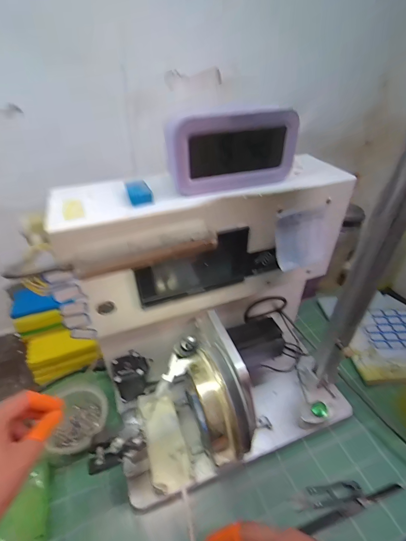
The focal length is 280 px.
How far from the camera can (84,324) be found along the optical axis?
32.8 centimetres

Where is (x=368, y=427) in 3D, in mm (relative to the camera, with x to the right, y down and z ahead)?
(254, 242, 435)

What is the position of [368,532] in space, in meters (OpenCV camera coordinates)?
(0.202, 0.319, 0.346)

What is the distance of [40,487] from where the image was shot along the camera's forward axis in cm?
37.5

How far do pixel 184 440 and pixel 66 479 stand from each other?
0.17m

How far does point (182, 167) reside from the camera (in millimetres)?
282

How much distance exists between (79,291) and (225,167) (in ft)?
0.67

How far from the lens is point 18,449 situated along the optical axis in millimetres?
288

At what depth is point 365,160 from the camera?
34.3 centimetres

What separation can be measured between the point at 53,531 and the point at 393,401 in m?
0.52

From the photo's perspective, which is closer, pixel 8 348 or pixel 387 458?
pixel 387 458

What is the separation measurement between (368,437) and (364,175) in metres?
0.38

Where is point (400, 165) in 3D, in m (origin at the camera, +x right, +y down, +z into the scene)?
(0.186, -0.099, 0.267)

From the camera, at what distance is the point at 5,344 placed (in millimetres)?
579

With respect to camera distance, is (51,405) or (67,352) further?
(67,352)

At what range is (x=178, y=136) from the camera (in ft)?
0.87

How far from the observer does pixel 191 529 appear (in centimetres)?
34.2

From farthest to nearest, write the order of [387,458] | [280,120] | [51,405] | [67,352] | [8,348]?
[8,348] → [67,352] → [387,458] → [51,405] → [280,120]

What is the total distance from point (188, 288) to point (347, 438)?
32.8 centimetres

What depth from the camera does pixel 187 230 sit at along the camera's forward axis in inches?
7.54

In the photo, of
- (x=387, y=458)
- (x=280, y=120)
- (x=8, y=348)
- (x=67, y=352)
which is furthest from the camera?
(x=8, y=348)

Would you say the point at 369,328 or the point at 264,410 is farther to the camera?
the point at 369,328

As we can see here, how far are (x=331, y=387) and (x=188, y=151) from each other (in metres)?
0.43
